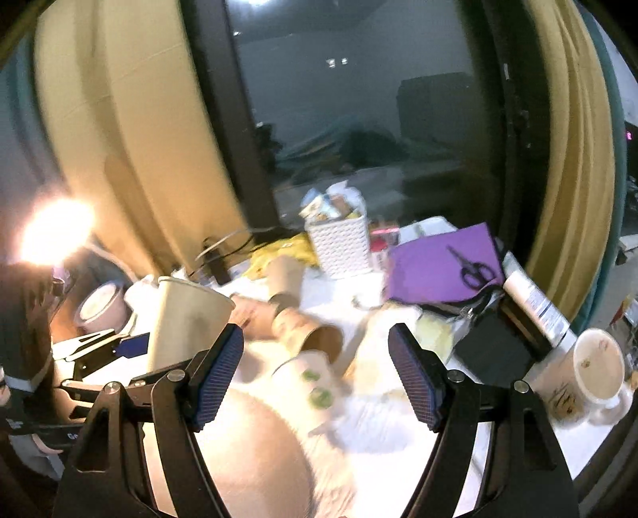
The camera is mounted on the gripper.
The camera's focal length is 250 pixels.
**Question:** How much farther away does pixel x=465, y=143 sit than pixel x=253, y=411?
**Answer:** 36.9 cm

**Question:** i need the depth for pixel x=338, y=444
**Answer:** 21.4 cm

**Question:** Compare the depth of pixel x=512, y=309 and pixel x=326, y=411. Which is farther?
**Answer:** Pixel x=512, y=309

